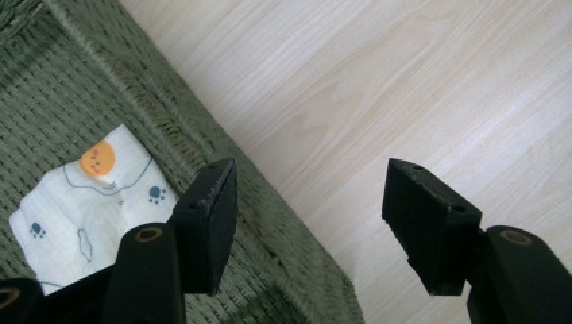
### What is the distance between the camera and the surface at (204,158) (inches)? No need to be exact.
Approximately 7 in.

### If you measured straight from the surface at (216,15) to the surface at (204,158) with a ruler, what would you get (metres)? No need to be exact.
That's roughly 0.15 m.

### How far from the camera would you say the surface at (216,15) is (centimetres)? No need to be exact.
It's 26 cm away.

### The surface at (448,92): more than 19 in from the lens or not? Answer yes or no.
no

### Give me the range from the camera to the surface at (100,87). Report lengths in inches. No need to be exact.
The depth is 10 in.

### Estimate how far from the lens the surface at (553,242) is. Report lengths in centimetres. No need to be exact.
The depth is 25 cm.

